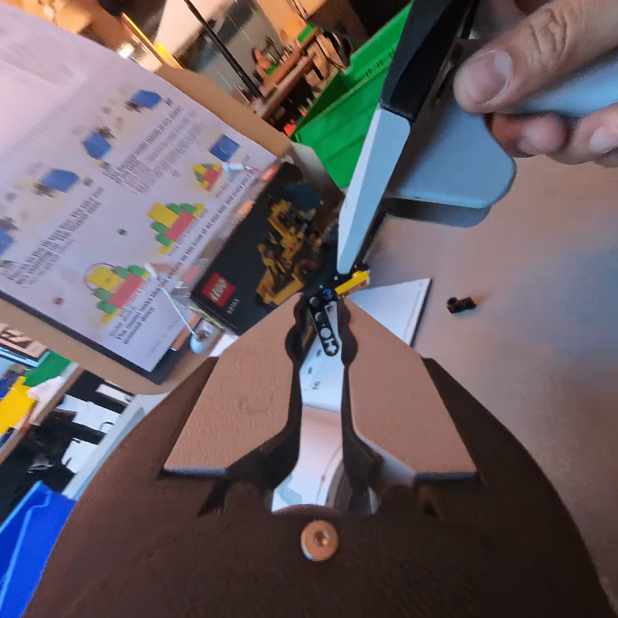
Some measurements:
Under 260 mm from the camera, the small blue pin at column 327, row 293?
yes
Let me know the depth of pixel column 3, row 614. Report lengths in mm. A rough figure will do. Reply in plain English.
159 mm.
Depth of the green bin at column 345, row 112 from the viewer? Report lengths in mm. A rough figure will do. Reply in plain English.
Looks like 383 mm.
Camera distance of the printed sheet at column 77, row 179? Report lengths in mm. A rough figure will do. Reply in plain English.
Its depth is about 327 mm.
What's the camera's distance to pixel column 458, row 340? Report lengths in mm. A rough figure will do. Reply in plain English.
I'd say 192 mm.
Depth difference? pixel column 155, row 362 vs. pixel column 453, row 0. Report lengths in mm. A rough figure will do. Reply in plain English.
That's about 194 mm.
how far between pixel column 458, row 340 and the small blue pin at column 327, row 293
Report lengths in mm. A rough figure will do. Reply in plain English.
Around 104 mm.
